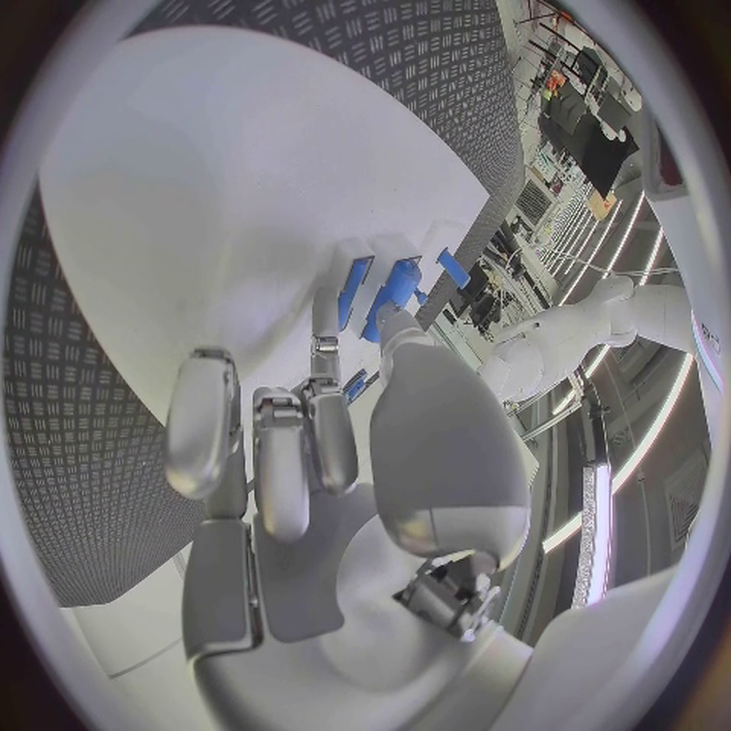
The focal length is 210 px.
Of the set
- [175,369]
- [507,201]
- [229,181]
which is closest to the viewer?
[229,181]

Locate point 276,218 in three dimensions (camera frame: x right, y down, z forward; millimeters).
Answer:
(-31, -45, 67)

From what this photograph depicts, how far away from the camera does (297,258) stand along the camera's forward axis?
0.290ft

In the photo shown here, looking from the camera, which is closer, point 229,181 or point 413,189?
point 229,181

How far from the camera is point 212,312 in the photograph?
0.235 feet

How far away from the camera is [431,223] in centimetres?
16.0

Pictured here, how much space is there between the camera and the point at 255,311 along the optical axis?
9.1 cm

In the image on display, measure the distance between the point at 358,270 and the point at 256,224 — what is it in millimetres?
58

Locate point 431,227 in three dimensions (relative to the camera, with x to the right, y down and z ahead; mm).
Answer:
(68, -102, 166)

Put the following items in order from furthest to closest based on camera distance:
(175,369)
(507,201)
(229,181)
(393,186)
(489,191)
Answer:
(507,201), (489,191), (393,186), (175,369), (229,181)

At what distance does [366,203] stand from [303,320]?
0.223ft

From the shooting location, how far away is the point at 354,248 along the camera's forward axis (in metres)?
0.104

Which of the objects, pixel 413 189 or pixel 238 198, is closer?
pixel 238 198

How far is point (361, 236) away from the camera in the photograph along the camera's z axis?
11.0 centimetres

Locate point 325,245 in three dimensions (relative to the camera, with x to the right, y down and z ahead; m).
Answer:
(-0.017, -0.048, 0.096)

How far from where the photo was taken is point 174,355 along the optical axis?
0.067 metres

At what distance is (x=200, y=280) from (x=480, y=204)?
321mm

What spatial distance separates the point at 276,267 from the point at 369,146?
0.197ft

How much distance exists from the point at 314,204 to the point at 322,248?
0.022 m

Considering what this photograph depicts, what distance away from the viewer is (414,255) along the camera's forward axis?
13.4 centimetres

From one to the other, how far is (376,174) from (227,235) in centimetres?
7.2

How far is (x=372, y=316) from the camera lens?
0.504ft

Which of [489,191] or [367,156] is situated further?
[489,191]
